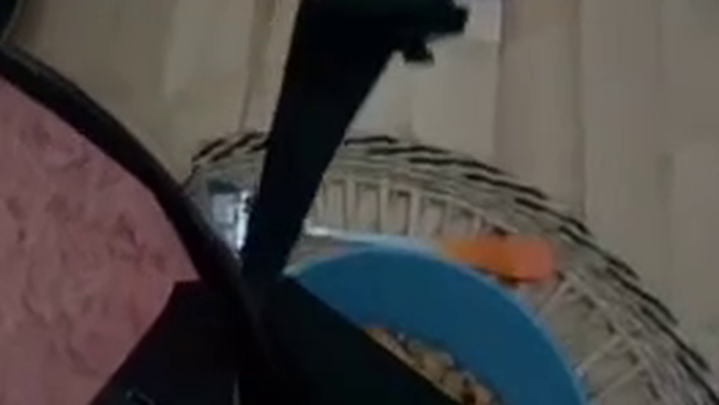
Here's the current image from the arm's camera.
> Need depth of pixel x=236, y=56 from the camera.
About 50.1 cm
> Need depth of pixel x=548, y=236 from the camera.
About 48.4 cm
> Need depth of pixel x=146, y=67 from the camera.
About 48.6 cm
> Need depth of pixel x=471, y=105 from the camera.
About 51.3 cm
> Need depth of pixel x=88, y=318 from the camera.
About 11.7 cm
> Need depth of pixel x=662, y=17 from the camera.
About 56.1 cm
